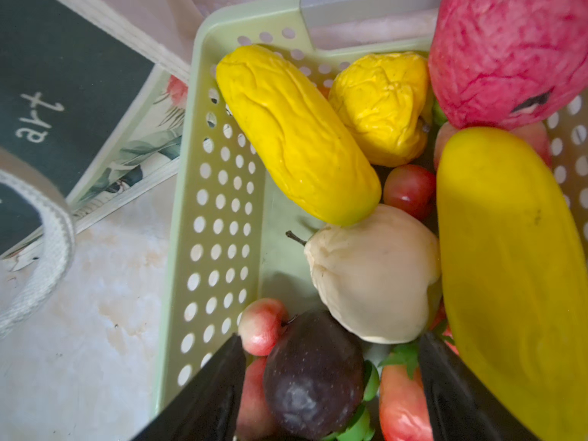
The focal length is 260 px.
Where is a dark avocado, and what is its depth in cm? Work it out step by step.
Position in the image: (315, 368)
Edge pixels: (273, 347), (357, 405)
Span in the image = sqrt((357 - 273)^2 + (405 - 347)^2) = 102 px
True span: about 5.3 cm
Depth = focal length * true span / span in the image = 260 * 5.3 / 102 = 13.5 cm
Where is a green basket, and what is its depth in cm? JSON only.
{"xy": [236, 262], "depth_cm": 17.9}
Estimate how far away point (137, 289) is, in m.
0.23
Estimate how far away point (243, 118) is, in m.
0.14
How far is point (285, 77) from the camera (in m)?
0.14
